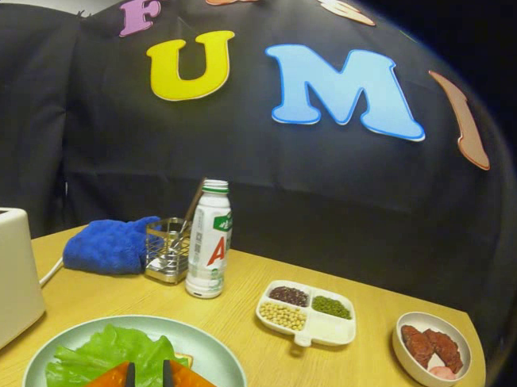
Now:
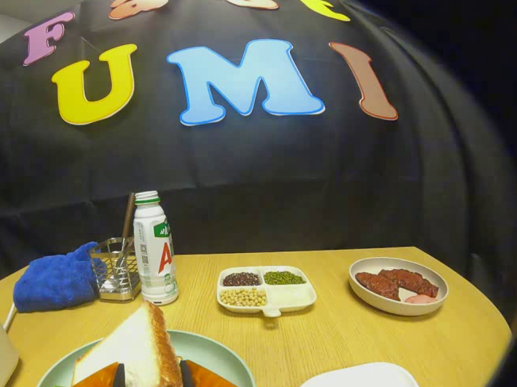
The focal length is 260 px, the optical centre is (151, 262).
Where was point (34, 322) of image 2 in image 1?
[73, 280]
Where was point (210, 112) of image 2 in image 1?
[305, 113]
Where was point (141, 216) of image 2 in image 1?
[205, 204]
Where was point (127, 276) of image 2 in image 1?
[177, 259]
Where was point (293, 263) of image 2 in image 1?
[348, 294]
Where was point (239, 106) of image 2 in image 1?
[336, 113]
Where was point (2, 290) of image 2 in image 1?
[55, 243]
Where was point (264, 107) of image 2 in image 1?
[361, 120]
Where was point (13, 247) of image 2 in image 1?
[83, 203]
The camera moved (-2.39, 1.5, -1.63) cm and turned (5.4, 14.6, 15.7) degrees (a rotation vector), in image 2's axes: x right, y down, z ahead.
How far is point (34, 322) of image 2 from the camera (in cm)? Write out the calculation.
Same point in image 1: (73, 280)
Lens distortion: too large to triangulate
Depth ≈ 43.1 cm
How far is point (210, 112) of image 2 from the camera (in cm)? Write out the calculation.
Same point in image 1: (305, 113)
Lens distortion: too large to triangulate
Depth ≈ 50.8 cm
